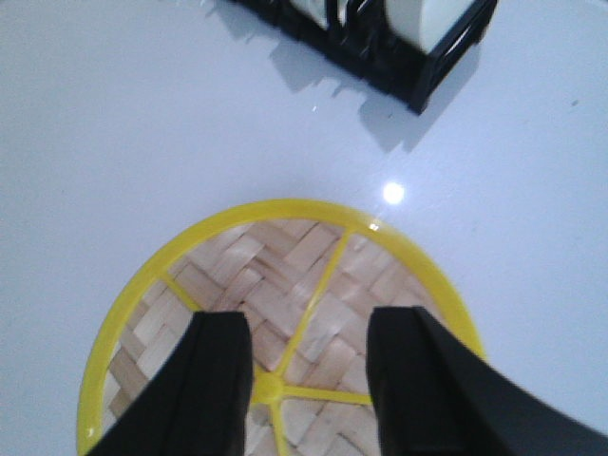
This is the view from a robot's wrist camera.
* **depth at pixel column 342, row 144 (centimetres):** 46.3
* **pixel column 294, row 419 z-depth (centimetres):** 21.5
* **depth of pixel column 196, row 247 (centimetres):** 27.1
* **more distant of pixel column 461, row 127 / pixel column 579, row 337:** pixel column 461, row 127
